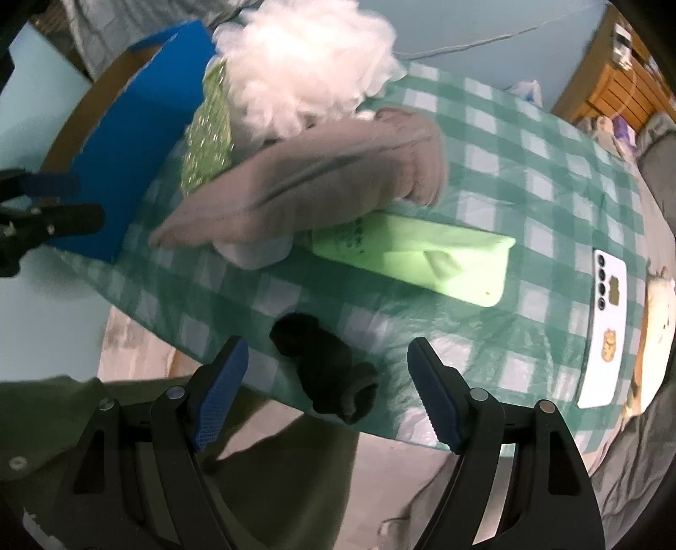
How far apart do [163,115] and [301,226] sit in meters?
0.24

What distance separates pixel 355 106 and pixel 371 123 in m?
0.03

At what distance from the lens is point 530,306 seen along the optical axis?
0.17 m

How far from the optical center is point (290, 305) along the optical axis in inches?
7.83

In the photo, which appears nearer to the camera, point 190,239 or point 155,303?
point 190,239

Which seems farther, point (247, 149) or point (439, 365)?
point (247, 149)

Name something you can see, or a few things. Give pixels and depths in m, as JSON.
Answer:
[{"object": "black sock", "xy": [328, 372], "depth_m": 0.149}, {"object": "table", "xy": [528, 140], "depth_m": 0.191}]

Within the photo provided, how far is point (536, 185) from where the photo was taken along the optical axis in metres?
0.18

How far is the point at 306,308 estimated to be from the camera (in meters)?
0.20

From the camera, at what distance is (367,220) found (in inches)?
7.38

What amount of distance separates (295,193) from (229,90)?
0.315 feet

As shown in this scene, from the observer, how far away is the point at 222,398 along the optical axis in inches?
3.29

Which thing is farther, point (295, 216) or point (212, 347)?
point (212, 347)

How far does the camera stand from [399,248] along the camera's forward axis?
166 mm

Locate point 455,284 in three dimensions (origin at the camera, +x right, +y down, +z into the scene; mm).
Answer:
(98, 9, 182)

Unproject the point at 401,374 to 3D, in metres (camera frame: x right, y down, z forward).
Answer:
(0.055, 0.075, 0.177)

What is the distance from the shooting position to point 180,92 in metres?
0.22

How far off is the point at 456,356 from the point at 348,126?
184 mm
